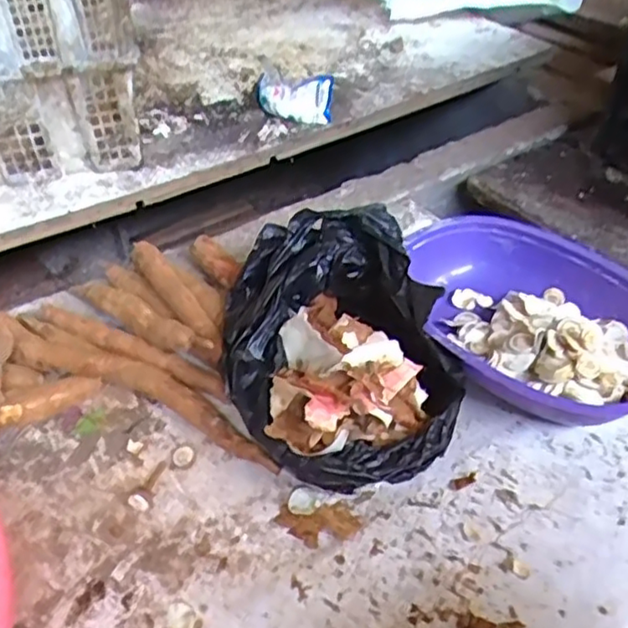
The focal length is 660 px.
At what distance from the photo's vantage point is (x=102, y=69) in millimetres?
824

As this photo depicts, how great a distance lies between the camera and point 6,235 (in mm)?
827

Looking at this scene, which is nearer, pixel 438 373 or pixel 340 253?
pixel 438 373

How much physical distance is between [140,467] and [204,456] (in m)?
0.061

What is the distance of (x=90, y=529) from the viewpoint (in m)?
0.576

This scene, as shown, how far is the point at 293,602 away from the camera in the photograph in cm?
51.4

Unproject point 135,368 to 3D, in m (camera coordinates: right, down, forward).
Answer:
(-0.177, 0.054, 0.658)

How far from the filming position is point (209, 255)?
775 mm

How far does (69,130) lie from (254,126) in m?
0.281

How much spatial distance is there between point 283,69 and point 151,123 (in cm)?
27.1

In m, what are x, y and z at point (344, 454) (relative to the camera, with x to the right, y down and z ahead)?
(0.026, 0.118, 0.561)

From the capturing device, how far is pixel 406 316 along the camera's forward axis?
64.3cm

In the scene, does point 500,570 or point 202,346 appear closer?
point 500,570

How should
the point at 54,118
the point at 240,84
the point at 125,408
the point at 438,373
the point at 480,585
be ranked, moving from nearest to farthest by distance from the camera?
the point at 480,585 < the point at 438,373 < the point at 125,408 < the point at 54,118 < the point at 240,84

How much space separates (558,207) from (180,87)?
2.182ft

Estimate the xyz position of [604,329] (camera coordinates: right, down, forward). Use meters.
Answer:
(0.286, 0.015, 0.654)

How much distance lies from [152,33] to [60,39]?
21.6cm

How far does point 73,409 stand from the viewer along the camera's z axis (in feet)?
2.219

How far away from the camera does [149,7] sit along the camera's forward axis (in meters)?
1.449

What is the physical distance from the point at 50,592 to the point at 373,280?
1.326 feet

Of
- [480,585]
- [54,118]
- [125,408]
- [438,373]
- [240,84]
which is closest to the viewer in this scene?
[480,585]

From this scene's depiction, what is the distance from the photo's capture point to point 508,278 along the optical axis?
743mm
